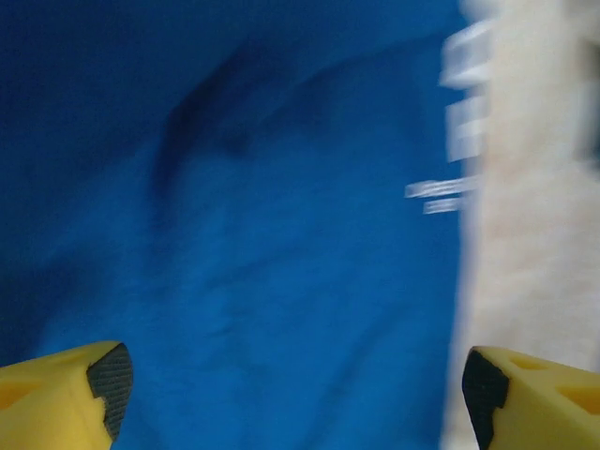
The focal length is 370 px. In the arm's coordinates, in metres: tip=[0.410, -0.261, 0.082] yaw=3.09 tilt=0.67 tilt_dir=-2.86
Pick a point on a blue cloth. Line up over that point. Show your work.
Blue cloth: at (211, 157)
Going straight down, the gripper lands at: (209, 292)
Gap right in the image ≈ 0.003 m
Gap up in the image ≈ 0.049 m
Image right, in the arm's axes = (cos(yaw), sin(yaw)) = (cos(3.09), sin(3.09)) = (-0.999, 0.052)
Image up, in the arm's axes = (-sin(yaw), cos(yaw)) = (-0.052, -0.999)
Move = gap right × image right + gap up × image up = 0.003 × (-0.999, 0.052) + 0.049 × (-0.052, -0.999) = (-0.006, -0.049) m
Goal = tip + move = (0.410, -0.261) + (-0.006, -0.049) = (0.404, -0.310) m
Length of the move = √((-0.006)² + (-0.049)²) = 0.049 m
Lined up to begin with (within 0.02 m)? 0.049 ≥ 0.02, so no
